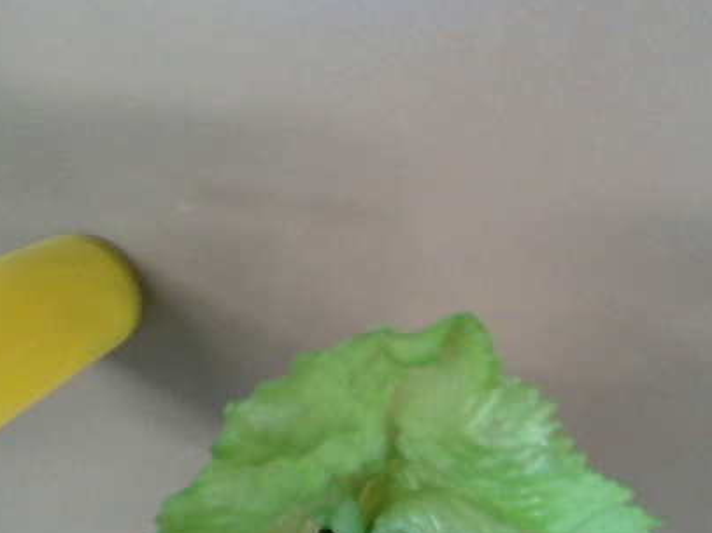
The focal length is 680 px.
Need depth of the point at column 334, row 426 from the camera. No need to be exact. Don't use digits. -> Fifteen centimetres.
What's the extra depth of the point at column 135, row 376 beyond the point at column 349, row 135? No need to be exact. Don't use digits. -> Five centimetres.
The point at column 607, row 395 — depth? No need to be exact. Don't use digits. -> Twenty-three centimetres.
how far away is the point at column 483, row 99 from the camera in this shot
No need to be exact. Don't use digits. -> Twenty-two centimetres.
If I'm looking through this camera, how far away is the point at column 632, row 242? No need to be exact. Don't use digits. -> Twenty-two centimetres.
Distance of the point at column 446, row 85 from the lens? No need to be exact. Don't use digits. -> Twenty-two centimetres.
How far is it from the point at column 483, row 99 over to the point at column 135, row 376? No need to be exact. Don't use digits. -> Seventeen centimetres.
